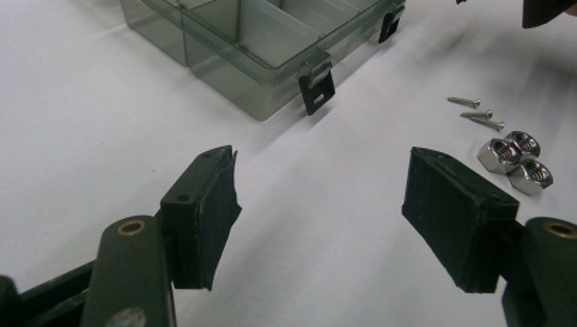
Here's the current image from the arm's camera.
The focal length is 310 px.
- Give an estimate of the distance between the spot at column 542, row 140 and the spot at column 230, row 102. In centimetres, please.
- 23.8 centimetres.
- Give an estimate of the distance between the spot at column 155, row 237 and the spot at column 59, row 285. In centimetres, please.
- 1.9 centimetres.
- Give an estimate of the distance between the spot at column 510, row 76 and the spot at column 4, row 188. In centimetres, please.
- 37.1 centimetres.
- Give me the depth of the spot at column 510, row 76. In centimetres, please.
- 27.7 centimetres.
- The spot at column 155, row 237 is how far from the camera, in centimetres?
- 6.5 centimetres.
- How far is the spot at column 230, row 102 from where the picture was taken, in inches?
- 7.6 inches.
